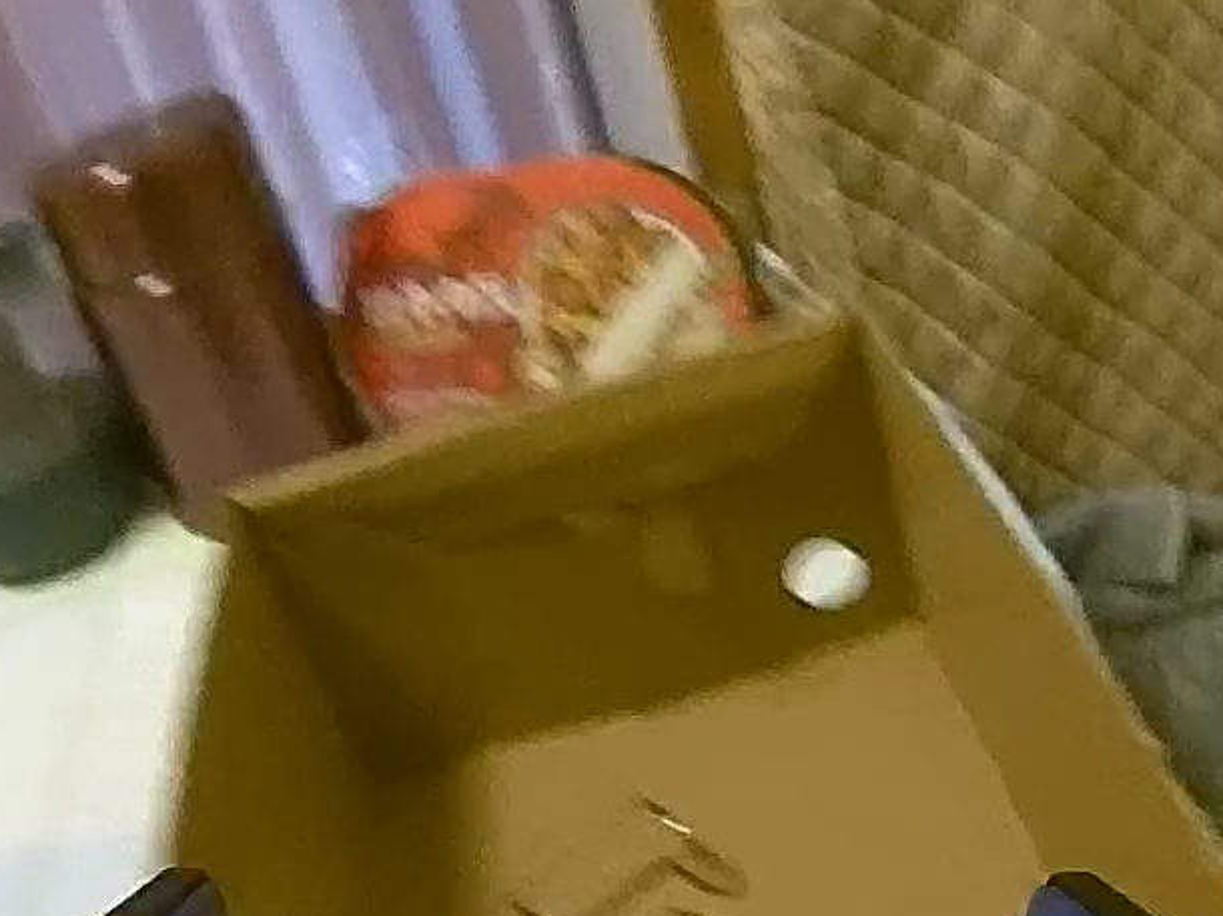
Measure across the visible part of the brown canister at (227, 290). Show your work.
Physical span ~ 10.1 cm
Opposite edges: (104, 345), (297, 260)
Span in the image = sqrt((297 - 104)**2 + (345 - 260)**2) = 211 px
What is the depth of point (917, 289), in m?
0.747
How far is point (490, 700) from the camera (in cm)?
53.3
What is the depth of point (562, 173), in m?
0.659
